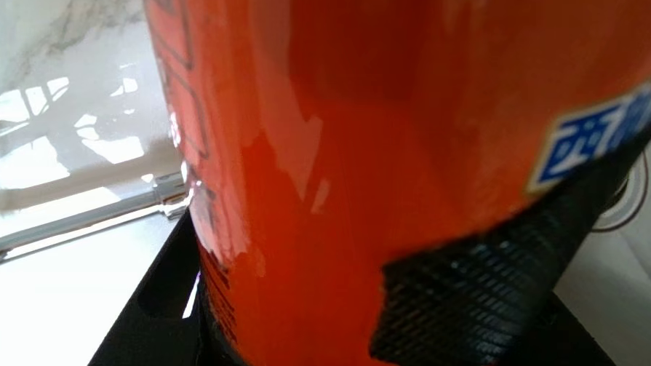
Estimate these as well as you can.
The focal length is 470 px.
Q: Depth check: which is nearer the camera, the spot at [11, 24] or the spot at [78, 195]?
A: spot at [11, 24]
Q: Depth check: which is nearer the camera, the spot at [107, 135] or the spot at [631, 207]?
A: spot at [631, 207]
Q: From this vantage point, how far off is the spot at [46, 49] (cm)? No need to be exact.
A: 40
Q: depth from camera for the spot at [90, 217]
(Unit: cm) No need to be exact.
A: 42
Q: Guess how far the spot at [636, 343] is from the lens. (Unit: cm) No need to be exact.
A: 39
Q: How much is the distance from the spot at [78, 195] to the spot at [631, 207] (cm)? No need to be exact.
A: 48
